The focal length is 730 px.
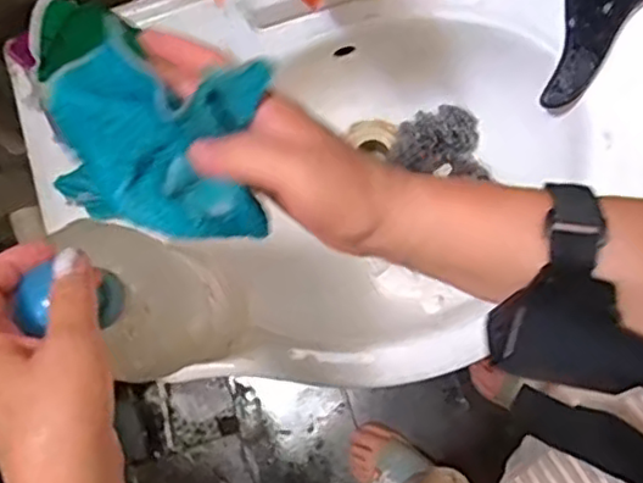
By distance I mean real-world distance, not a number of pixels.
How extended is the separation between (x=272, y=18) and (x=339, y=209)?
0.40 metres

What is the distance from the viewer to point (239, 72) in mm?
327

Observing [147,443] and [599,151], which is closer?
[599,151]

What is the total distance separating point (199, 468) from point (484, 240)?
3.641 feet

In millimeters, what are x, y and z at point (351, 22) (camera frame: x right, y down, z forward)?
(28, -209, 686)

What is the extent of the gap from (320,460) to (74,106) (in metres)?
1.03

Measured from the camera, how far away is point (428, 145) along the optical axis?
735 mm

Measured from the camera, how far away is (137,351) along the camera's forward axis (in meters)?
0.45

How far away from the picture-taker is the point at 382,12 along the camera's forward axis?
0.68m

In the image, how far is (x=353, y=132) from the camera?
2.533 feet

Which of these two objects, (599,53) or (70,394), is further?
(599,53)

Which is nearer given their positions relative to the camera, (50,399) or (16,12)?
(50,399)

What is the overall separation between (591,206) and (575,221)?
1.1 cm

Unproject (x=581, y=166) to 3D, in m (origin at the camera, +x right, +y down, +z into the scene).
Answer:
(0.243, -0.069, 0.660)

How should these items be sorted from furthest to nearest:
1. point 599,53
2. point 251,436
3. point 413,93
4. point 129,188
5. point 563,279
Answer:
point 251,436
point 413,93
point 599,53
point 129,188
point 563,279

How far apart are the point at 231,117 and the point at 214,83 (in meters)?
0.02

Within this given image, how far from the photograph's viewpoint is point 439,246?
0.34m

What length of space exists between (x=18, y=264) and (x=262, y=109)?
144 millimetres

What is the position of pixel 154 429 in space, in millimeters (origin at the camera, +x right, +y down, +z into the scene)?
(-303, 342, 1415)

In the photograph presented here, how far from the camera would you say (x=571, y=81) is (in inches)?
24.79

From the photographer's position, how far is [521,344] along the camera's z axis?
0.984ft

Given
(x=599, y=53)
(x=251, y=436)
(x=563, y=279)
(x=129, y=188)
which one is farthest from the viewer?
(x=251, y=436)

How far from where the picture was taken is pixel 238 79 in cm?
32.8
